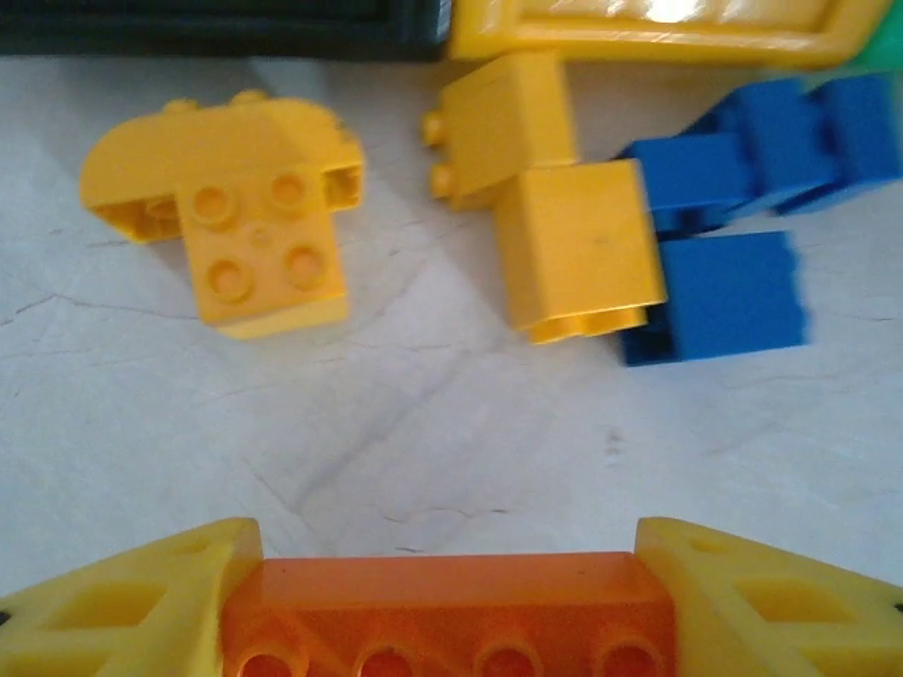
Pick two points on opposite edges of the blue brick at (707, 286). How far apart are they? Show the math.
Physical size ≈ 3.1 cm
Edges: (703, 239), (715, 355)
Apparent size = √((715 − 703)² + (355 − 239)²) = 117 px
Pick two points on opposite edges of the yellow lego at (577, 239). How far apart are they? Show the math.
Physical size ≈ 4.4 cm
Edges: (566, 166), (592, 335)
Apparent size = √((592 − 566)² + (335 − 166)²) = 171 px
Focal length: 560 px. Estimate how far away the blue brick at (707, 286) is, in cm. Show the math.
Depth = focal length × physical size / apparent size = 560 × 3.1 / 117 = 14.8 cm
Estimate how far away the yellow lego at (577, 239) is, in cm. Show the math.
Depth = focal length × physical size / apparent size = 560 × 4.4 / 171 = 14.4 cm
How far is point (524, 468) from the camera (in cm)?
16.3
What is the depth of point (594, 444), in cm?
16.7
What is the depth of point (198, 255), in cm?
11.7
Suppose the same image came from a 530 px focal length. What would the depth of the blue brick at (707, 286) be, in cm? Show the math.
Depth = focal length × physical size / apparent size = 530 × 3.1 / 117 = 14.0 cm
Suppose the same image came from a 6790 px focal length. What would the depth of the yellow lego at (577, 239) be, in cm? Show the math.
Depth = focal length × physical size / apparent size = 6790 × 4.4 / 171 = 174.7 cm
